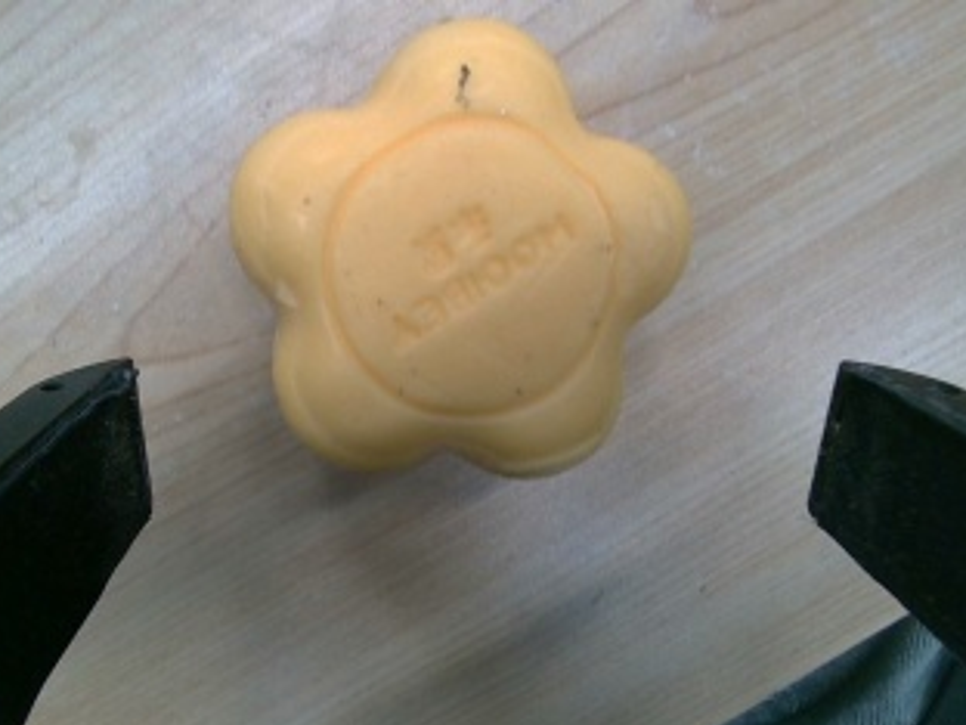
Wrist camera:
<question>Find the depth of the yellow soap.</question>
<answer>It's roughly 8.5 cm from the lens.</answer>
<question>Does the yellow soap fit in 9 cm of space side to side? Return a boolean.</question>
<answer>true</answer>
